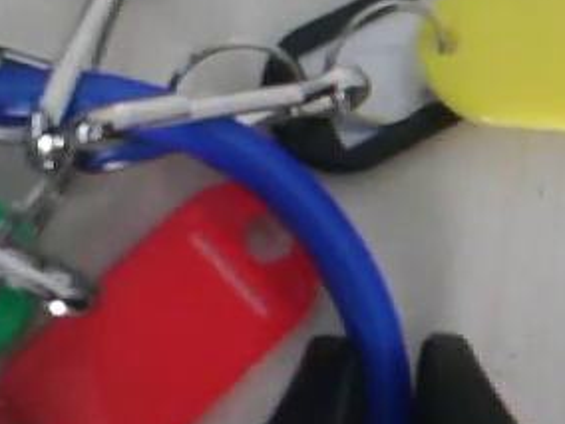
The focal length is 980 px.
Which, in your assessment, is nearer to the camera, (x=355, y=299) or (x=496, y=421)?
(x=496, y=421)

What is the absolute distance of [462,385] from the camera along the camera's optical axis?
0.102 metres

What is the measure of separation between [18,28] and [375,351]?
6.4 centimetres

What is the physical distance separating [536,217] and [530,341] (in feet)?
0.055

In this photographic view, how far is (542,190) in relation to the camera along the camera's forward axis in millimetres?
132

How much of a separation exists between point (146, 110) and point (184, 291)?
0.024m

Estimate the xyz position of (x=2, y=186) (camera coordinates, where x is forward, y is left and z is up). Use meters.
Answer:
(0.134, 0.036, 0.004)

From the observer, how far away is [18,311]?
124 millimetres

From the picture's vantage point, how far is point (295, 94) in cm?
12.3

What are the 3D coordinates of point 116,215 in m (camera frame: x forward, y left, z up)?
(0.133, 0.022, 0.000)

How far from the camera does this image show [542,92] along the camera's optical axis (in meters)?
0.124

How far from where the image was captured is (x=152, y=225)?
132 millimetres

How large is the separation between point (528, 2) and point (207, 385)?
0.064 metres

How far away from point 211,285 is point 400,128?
32mm

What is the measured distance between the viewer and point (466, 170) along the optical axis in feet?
0.434

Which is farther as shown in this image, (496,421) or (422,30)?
(422,30)

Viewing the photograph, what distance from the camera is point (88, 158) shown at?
11.7 cm

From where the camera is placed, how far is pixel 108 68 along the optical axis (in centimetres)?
13.2

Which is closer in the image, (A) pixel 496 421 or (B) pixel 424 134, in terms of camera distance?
(A) pixel 496 421

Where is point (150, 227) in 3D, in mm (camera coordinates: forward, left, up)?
(132, 17, -2)

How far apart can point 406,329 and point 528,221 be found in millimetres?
22
